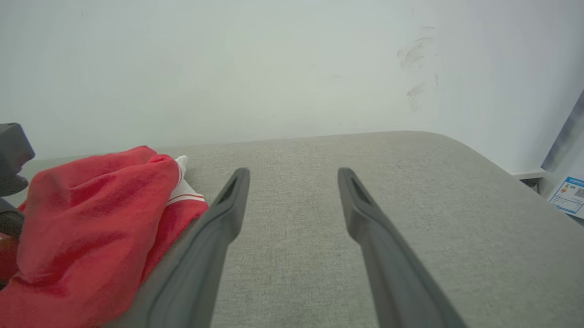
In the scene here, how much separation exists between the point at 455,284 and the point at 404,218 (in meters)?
0.071

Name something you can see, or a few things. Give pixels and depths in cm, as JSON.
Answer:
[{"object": "pale wall", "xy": [273, 68], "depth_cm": 51.9}, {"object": "garment", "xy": [91, 204], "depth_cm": 15.8}]

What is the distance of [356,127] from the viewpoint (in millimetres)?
607

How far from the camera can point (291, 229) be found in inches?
8.61

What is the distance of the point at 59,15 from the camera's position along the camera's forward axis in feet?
1.440

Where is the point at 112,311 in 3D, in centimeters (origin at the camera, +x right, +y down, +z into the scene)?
(-12.3, 10.2, 14.4)

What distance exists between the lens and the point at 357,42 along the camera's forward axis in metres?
0.498

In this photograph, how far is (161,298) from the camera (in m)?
0.054

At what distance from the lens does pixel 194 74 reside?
20.34 inches

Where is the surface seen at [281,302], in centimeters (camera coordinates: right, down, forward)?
(-0.8, 10.5, 16.3)

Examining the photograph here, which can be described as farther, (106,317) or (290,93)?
(290,93)

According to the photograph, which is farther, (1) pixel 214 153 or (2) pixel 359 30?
(2) pixel 359 30

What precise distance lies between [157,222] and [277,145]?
0.776ft

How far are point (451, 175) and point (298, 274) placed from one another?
0.805ft

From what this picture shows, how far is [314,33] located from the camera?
0.485 metres

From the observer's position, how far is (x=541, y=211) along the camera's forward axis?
233 mm

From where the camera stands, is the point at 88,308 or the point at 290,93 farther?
the point at 290,93

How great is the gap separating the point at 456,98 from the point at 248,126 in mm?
557
